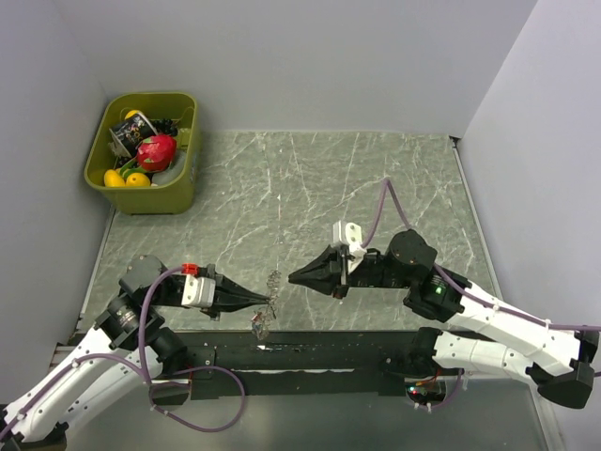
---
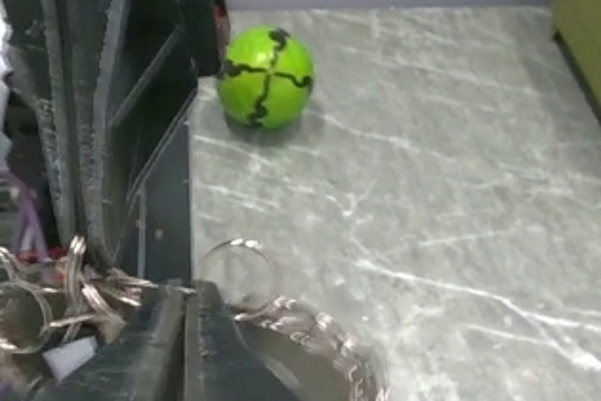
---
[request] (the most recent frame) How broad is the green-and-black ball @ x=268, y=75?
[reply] 7.6cm
